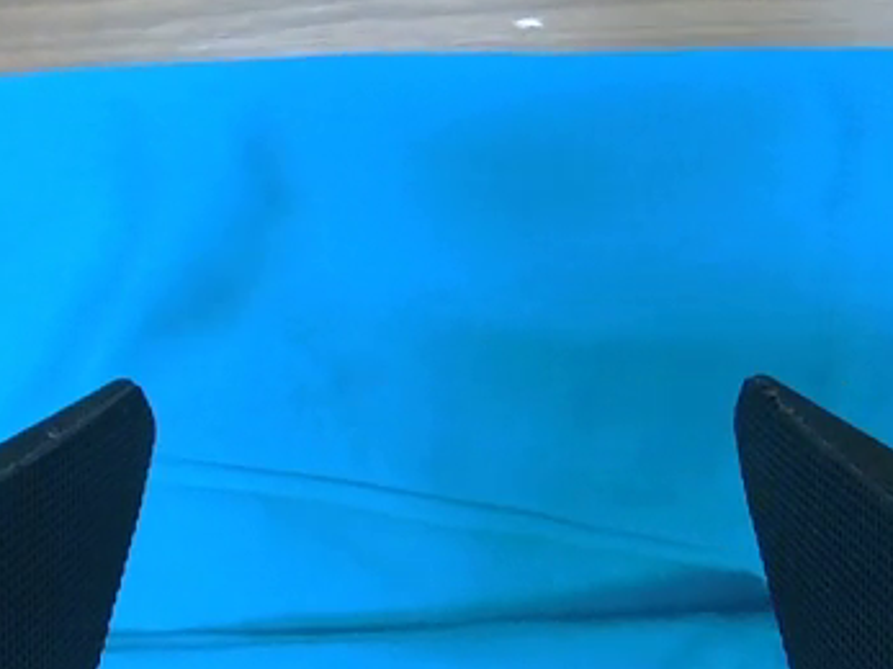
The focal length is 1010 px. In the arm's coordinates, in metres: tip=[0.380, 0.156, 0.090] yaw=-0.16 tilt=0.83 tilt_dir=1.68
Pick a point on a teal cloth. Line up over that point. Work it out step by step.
Teal cloth: pixel (438, 312)
Going straight down, the gripper lands at: (541, 332)
Gap right in the image ≈ -0.023 m
Gap up in the image ≈ 0.004 m
Image right, in the arm's axes = (cos(yaw), sin(yaw)) = (cos(-0.16), sin(-0.16)) = (0.987, -0.159)
Image up, in the arm's axes = (-sin(yaw), cos(yaw)) = (0.159, 0.987)
Move = gap right × image right + gap up × image up = -0.023 × (0.987, -0.159) + 0.004 × (0.159, 0.987) = (-0.022, 0.008) m
Target = tip + move = (0.380, 0.156) + (-0.022, 0.008) = (0.358, 0.164) m
Distance to move = √((-0.022)² + 0.008²) = 0.023 m
Lined up before moving (within 0.02 m)? 0.023 ≥ 0.02, so no
